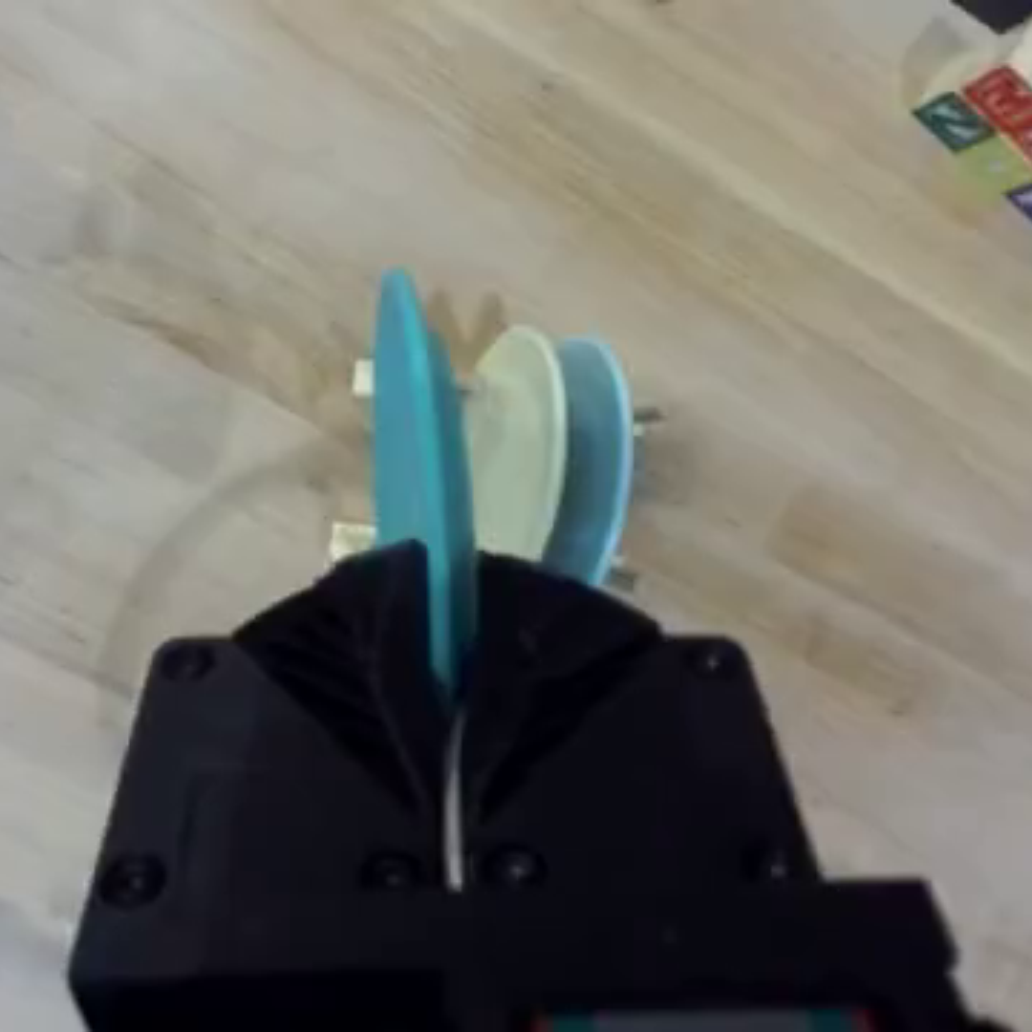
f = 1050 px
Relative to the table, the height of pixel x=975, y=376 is 0 inches.
